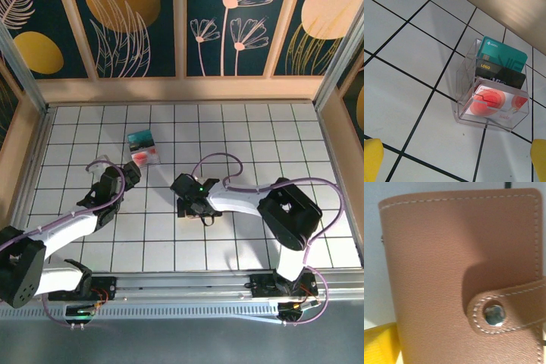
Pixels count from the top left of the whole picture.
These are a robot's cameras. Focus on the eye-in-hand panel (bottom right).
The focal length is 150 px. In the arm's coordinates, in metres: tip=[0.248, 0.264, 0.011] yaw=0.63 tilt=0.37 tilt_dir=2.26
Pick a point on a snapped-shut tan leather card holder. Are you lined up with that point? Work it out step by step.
Snapped-shut tan leather card holder: at (456, 250)
Going straight down, the gripper lands at: (474, 329)
Error right in the image ~ -0.007 m
Error up in the image ~ 0.047 m
Image right, in the arm's axes = (cos(yaw), sin(yaw)) = (cos(0.63), sin(0.63)) = (0.808, 0.589)
Image up, in the arm's axes = (-sin(yaw), cos(yaw)) = (-0.589, 0.808)
Move = error right * image right + error up * image up = -0.007 * (0.808, 0.589) + 0.047 * (-0.589, 0.808) = (-0.033, 0.034) m
Target = tip + move = (0.248, 0.264) + (-0.033, 0.034) = (0.215, 0.298) m
Length of the move = sqrt((-0.033)**2 + 0.034**2) = 0.047 m
Lined up (within 0.02 m)? 0.047 >= 0.02, so no
